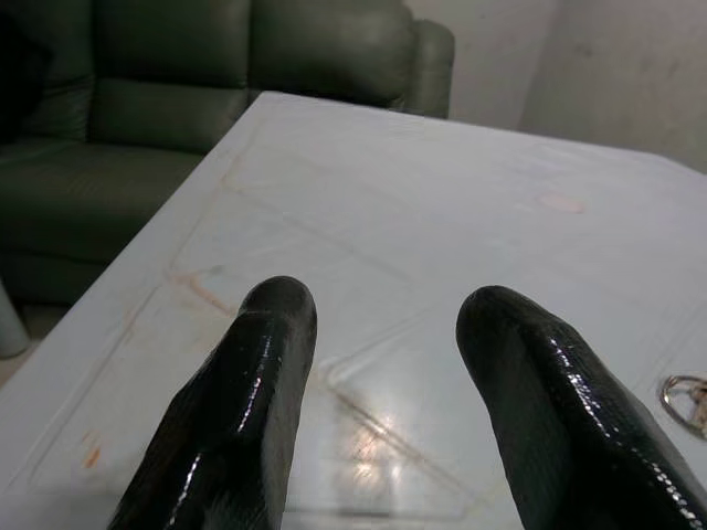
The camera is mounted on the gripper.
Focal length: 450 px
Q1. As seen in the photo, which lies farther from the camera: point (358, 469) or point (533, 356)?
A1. point (358, 469)

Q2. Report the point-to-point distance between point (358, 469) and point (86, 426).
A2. 0.106 metres

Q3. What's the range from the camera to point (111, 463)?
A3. 0.160 metres

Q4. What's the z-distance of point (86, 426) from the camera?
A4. 0.171 metres

